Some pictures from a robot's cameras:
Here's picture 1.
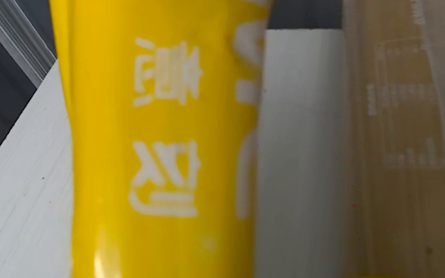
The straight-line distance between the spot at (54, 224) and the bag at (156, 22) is 16.3 cm.
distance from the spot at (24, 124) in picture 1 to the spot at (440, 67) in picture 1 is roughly 22.2 cm
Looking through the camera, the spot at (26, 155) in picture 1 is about 21.3 cm away.
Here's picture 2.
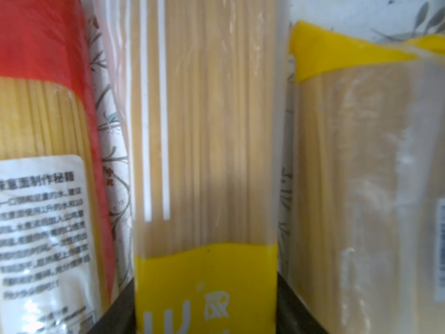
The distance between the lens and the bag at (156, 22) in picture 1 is 5.1 cm.
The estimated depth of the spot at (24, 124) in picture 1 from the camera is 22.7 cm.
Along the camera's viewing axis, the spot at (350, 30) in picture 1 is 18.2 cm out.
